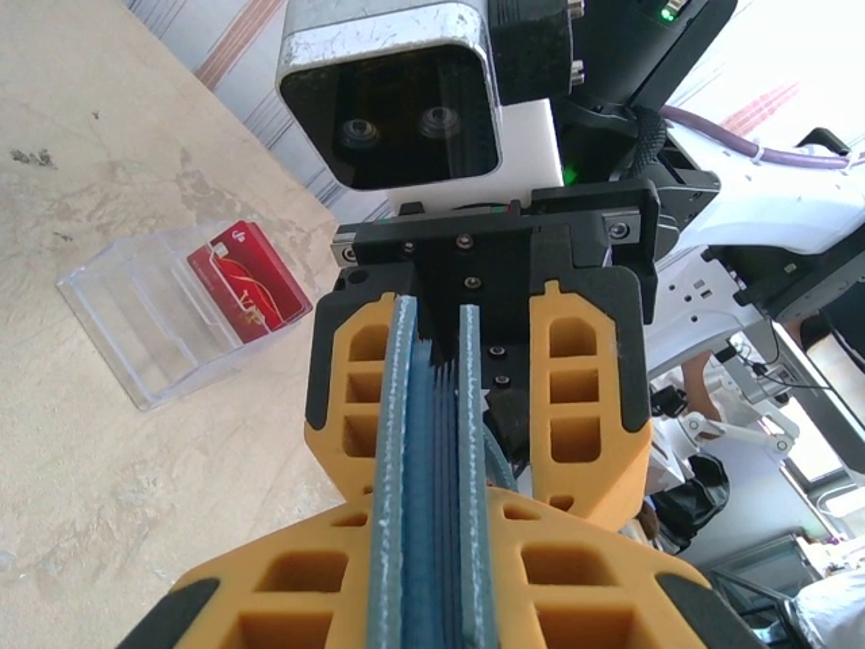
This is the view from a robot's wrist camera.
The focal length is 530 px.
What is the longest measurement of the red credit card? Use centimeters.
8.8

